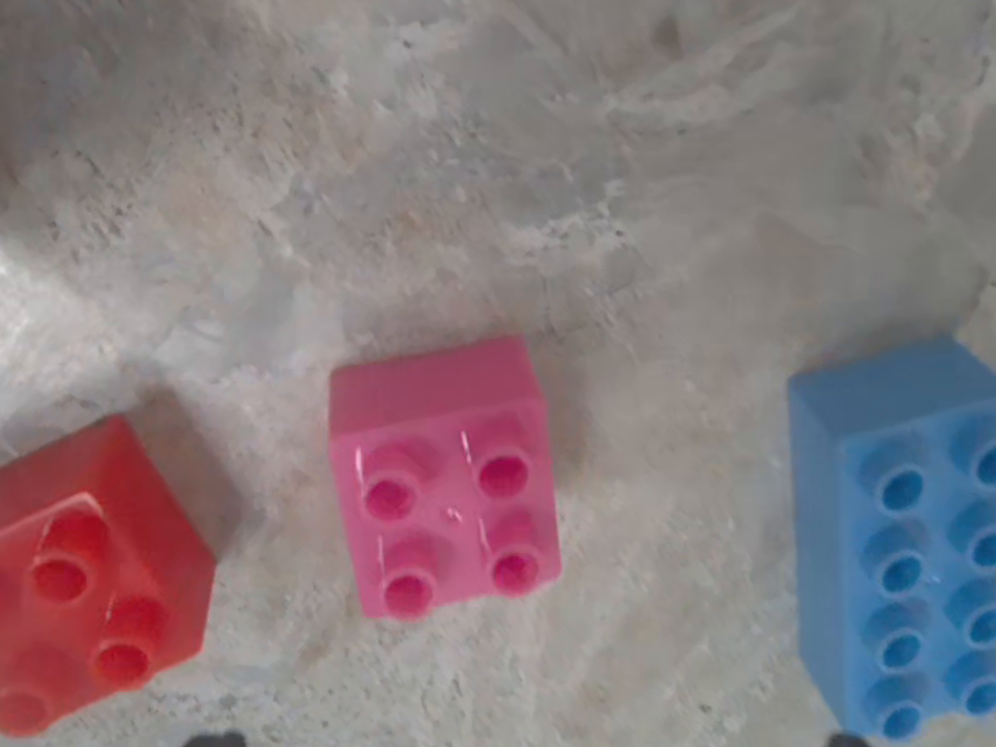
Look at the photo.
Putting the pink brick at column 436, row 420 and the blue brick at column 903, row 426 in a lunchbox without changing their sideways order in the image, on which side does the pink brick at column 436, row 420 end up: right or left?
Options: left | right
left
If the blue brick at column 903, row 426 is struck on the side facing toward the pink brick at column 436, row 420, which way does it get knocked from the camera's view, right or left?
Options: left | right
right
